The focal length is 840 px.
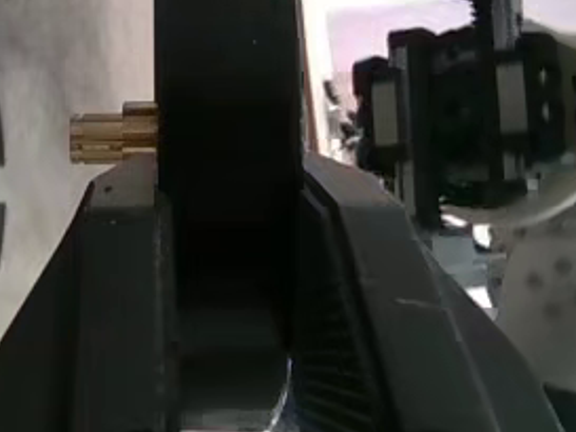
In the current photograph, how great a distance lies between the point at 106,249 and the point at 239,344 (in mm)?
24

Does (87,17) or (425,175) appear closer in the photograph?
(425,175)

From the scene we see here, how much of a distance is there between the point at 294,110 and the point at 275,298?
0.020 m

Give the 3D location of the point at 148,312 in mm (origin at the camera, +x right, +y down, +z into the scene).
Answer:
(-11, 8, 66)

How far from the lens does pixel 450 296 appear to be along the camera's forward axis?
0.239 ft

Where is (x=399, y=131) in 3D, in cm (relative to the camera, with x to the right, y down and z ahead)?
(3.2, -2.5, 25.5)

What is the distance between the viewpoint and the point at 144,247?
7.2 cm

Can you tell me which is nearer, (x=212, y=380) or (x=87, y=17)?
(x=212, y=380)

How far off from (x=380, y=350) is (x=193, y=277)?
2.6 cm

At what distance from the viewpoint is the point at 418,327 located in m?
0.068

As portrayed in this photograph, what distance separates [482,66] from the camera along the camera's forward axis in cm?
24.2

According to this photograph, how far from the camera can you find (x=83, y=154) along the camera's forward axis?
0.109 metres

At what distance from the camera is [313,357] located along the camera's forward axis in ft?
0.261

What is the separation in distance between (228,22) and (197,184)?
0.017 meters

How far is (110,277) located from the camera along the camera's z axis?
0.226 ft

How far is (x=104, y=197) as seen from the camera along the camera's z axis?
8.1 cm

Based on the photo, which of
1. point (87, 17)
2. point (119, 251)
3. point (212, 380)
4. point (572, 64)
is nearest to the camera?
point (119, 251)

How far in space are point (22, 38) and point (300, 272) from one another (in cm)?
19.5

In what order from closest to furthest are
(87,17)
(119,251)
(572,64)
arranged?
(119,251) < (572,64) < (87,17)

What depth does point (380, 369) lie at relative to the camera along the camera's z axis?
0.065 metres

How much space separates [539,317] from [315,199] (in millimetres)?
256

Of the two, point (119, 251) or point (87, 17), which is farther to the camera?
point (87, 17)

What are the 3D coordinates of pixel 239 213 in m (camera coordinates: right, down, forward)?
(-0.005, 0.000, 0.085)
